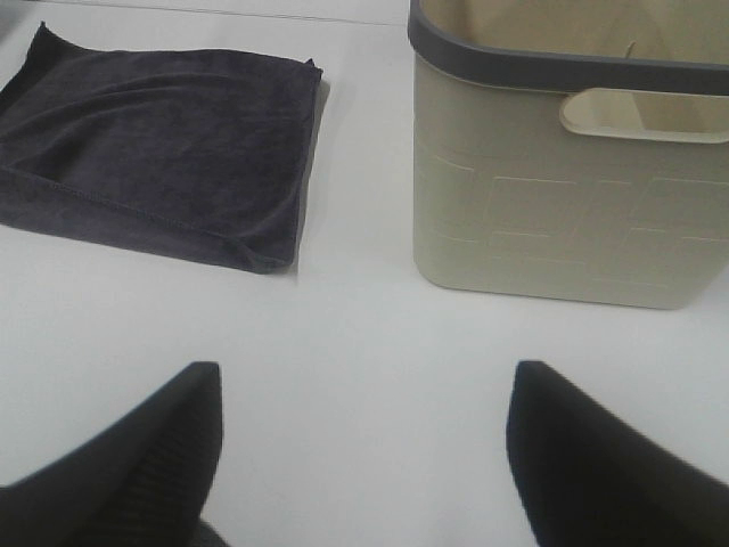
Query: Does the end effector have to travel left to line up with the beige bin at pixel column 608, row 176? (Y/N)
Result: N
Query: How far forward along the gripper's axis does the beige bin sit relative to the gripper's fingertips, in cm?
Result: 21.0cm
